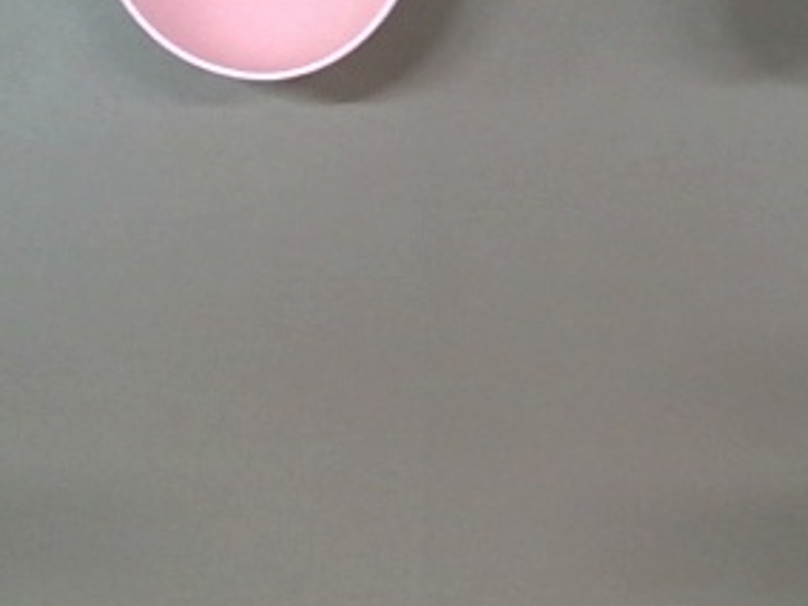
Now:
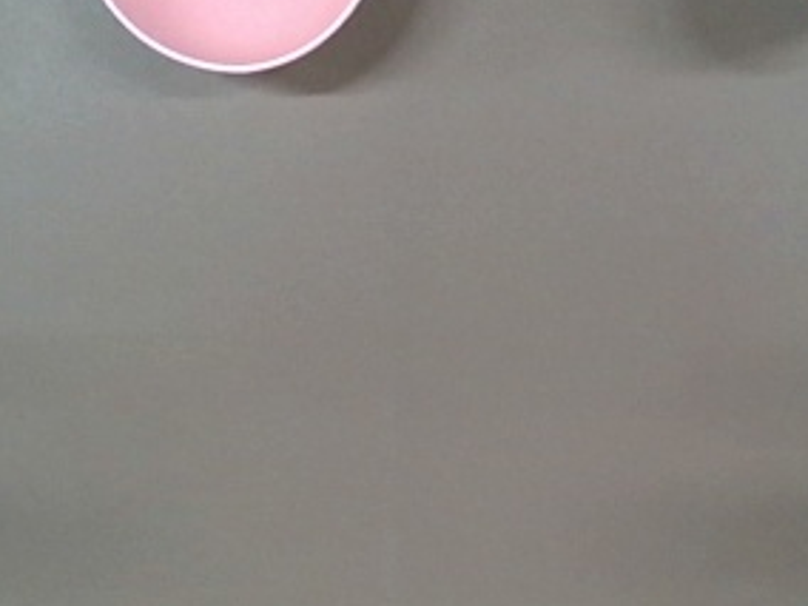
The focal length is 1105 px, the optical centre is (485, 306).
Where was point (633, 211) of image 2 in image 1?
[676, 229]
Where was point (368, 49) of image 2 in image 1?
[399, 56]
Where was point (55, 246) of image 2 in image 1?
[70, 259]
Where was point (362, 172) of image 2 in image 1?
[392, 184]
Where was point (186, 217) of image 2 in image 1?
[207, 230]
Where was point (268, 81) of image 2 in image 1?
[294, 88]
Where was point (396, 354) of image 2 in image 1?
[425, 375]
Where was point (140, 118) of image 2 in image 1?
[161, 126]
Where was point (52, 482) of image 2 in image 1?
[65, 504]
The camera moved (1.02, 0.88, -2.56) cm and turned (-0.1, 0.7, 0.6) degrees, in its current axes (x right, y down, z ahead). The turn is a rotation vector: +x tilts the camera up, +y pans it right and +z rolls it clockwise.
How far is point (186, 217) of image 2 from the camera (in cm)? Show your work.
Match in image 1: (207, 230)
Lens distortion: small
With the camera's turn undone = (207, 230) rotated by (0.1, -0.7, -0.6) degrees = (192, 231)
Shift in y = 231 − 217 = 14 px
Pixels from centre = 231 − 306 = -75 px
Depth = (focal length × move down − pixels from centre × move ahead) / shift = (1105 × 0.88 − (-75) × (-2.56)) / 14 = (972.4 − 192) / 14 = 780.4 / 14 = 55.7 cm
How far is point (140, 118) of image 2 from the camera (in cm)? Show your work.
Match in image 1: (161, 126)
Lens distortion: small
With the camera's turn undone = (161, 126) rotated by (0.1, -0.7, -0.6) degrees = (144, 127)
Shift in y = 127 − 118 = 9 px, too small to triangulate
Depth ≈ 54.2 cm
